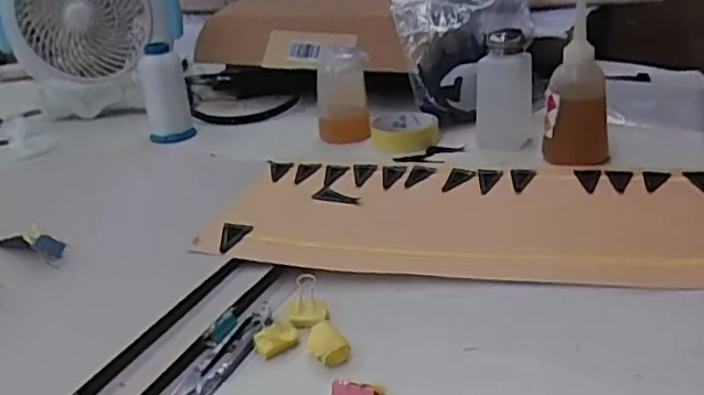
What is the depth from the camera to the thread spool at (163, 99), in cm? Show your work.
Opposite edges: (156, 42), (174, 143)
Actual span across the line of sight ≈ 13.0 cm
Span in the image = √((174 - 156)² + (143 - 42)²) = 103 px
Focal length ≈ 660 px
Depth = focal length · actual span / span in the image = 660 · 13.0 / 103 = 83.3 cm
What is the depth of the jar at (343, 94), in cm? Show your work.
Opposite edges: (341, 45), (344, 143)
Actual span across the line of sight ≈ 11.6 cm
Span in the image = √((344 - 341)² + (143 - 45)²) = 98 px
Depth = focal length · actual span / span in the image = 660 · 11.6 / 98 = 78.1 cm
